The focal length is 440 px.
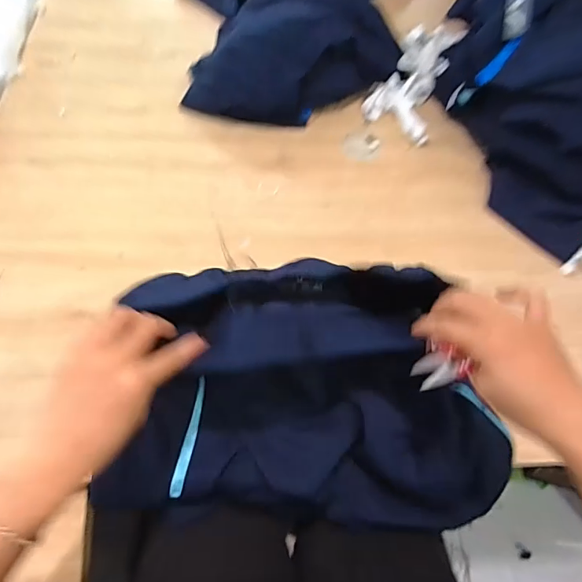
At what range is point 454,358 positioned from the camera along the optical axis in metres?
0.344

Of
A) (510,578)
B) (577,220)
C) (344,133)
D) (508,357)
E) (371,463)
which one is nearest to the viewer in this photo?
(508,357)

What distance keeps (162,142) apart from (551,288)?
0.621 metres

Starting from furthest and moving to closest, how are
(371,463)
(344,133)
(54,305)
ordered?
1. (344,133)
2. (54,305)
3. (371,463)

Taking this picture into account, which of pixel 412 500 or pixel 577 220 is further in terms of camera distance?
pixel 577 220

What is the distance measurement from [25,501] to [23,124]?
0.643 metres

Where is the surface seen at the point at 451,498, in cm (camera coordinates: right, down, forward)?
(16.4, 21.2, 45.0)

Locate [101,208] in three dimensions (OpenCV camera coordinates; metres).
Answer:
(-0.272, -0.119, 0.631)

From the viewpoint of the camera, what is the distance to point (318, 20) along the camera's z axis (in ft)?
2.189

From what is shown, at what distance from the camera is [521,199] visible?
2.177 ft

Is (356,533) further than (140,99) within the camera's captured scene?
No

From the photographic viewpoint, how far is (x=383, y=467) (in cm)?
43.8

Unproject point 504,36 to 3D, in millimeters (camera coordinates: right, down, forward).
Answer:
(312, -372, 644)

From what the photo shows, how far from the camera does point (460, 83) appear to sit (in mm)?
706

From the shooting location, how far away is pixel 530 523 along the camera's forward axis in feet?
3.627

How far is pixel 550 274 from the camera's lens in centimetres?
61.3

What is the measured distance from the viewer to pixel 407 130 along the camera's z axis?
73.0cm

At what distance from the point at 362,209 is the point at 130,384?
444 mm

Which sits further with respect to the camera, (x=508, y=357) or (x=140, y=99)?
(x=140, y=99)

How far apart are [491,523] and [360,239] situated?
97.8cm

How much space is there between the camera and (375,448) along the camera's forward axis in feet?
1.431

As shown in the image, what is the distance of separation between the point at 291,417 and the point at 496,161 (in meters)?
0.505

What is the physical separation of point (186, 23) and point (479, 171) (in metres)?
0.613
